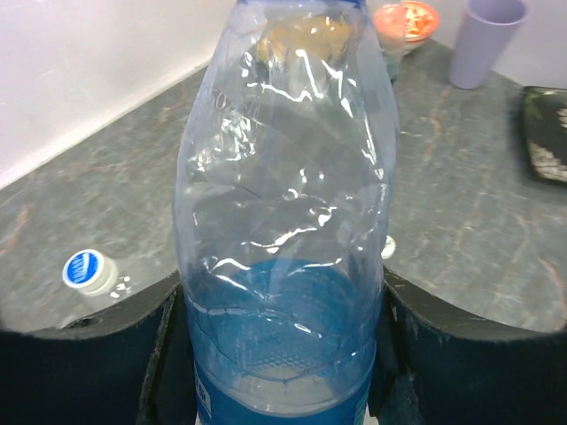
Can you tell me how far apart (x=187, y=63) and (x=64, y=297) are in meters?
0.474

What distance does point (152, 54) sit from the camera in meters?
0.625

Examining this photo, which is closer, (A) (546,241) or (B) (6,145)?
(A) (546,241)

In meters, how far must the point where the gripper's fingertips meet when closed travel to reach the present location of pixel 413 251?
0.358

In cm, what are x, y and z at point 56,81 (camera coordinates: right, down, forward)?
(-36.7, -21.0, 54.2)

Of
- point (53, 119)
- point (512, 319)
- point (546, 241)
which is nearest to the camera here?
point (512, 319)

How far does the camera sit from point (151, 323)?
0.076 m

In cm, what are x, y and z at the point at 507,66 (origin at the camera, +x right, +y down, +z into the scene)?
(39.5, -26.6, 62.0)

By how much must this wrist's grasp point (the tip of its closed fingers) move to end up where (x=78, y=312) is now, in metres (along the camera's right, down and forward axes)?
(-0.275, 0.111, 0.302)

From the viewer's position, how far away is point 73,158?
0.581 meters

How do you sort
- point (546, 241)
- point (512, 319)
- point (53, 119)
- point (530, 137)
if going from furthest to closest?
point (53, 119), point (530, 137), point (546, 241), point (512, 319)

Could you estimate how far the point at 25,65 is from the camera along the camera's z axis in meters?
0.502

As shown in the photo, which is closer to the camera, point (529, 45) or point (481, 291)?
point (481, 291)

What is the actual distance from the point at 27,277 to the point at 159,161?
0.248 metres

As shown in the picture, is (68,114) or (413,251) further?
(68,114)

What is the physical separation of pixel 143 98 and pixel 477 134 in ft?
1.932

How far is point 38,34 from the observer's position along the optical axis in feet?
1.613

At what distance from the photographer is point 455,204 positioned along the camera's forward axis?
49.5cm

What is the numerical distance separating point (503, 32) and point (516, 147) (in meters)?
0.170

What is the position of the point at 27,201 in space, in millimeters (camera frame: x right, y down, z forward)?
(-414, -19, 543)

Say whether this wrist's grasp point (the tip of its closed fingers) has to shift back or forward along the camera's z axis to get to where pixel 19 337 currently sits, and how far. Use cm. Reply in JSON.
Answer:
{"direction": "back", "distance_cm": 11.7}

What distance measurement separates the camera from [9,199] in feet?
1.795

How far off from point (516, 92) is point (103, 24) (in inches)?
27.30

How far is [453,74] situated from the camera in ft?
1.976

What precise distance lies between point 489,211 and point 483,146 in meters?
0.119

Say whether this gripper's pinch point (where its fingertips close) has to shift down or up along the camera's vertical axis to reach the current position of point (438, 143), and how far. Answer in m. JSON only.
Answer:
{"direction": "up", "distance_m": 0.130}

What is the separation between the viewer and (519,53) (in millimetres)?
618
